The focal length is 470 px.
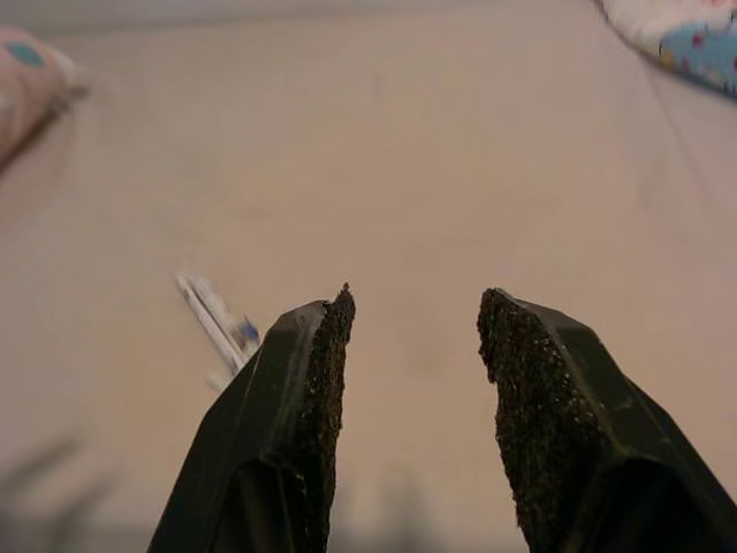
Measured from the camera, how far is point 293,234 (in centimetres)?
45.4

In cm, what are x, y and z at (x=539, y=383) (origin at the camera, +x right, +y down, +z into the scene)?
(2.7, 1.8, 7.4)

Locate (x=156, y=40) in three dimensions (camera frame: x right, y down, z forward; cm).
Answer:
(-38.9, -42.4, 85.9)

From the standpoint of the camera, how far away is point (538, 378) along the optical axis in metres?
0.075

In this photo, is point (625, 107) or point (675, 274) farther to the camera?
point (625, 107)

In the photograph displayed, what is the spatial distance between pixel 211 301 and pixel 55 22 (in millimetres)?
907

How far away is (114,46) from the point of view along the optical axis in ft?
2.826

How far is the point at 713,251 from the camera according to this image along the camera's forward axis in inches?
15.26

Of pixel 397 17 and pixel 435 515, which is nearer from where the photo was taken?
pixel 435 515

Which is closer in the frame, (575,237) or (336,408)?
(336,408)

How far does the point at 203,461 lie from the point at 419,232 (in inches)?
15.36

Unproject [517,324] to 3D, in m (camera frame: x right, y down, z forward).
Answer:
(0.028, 0.010, 0.087)

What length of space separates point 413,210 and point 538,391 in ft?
1.305

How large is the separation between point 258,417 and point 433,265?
13.91 inches

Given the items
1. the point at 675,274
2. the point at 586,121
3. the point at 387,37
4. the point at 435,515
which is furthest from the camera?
the point at 387,37

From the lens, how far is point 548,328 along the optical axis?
77 mm

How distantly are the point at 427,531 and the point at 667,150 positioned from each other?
44.9cm

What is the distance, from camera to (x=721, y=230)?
0.403 meters

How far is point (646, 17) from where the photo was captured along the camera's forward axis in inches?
25.23

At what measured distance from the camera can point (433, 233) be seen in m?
0.438

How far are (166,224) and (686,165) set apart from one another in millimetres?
532

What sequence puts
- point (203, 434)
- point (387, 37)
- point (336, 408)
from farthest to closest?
point (387, 37), point (336, 408), point (203, 434)

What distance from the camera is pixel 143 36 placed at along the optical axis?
0.874m
